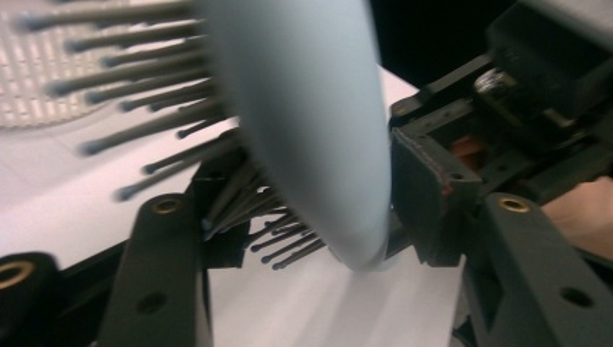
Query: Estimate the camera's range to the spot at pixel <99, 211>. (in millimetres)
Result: 191
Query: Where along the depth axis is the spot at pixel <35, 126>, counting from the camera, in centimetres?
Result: 21
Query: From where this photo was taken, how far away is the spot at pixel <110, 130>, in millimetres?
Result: 233
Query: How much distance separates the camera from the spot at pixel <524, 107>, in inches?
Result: 5
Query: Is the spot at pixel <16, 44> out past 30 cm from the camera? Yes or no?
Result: no
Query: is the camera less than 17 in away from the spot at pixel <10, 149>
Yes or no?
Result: yes
